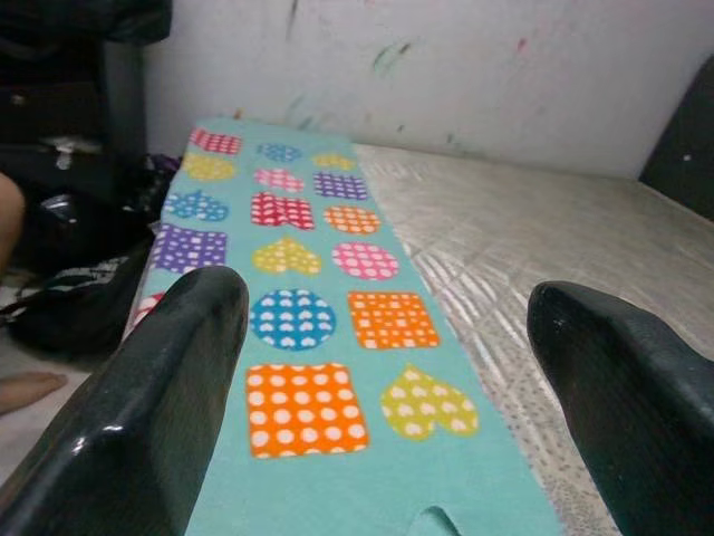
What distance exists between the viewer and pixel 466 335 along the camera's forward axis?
74.7 cm

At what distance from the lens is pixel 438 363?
674mm

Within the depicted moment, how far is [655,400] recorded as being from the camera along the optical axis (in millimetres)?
62

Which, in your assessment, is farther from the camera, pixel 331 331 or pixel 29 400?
pixel 29 400

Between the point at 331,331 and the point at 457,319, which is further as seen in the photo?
the point at 457,319

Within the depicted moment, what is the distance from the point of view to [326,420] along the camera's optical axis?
0.546 m

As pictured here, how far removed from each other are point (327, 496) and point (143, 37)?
0.955m

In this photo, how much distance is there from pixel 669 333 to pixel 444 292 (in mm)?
780

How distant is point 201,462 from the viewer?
78 millimetres

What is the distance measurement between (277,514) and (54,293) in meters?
0.850

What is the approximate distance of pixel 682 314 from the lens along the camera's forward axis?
0.961m

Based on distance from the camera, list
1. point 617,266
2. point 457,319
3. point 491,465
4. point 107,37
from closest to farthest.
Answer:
point 491,465 < point 457,319 < point 107,37 < point 617,266

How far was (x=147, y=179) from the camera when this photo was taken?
106.1 cm

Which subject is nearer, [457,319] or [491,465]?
[491,465]

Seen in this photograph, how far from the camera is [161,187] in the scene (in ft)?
3.429

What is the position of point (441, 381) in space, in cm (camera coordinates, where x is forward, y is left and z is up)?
(64.1, -11.1, -15.9)

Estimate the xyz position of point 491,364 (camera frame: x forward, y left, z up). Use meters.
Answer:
(0.695, -0.197, -0.147)

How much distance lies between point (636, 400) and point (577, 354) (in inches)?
0.68

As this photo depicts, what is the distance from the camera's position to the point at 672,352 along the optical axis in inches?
2.60

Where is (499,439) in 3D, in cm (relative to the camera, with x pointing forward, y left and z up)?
(57.4, -17.3, -21.6)

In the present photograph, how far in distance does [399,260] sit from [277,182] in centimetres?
37.5

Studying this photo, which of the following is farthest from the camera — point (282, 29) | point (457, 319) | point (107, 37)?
point (282, 29)

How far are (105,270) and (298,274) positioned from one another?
0.476 meters
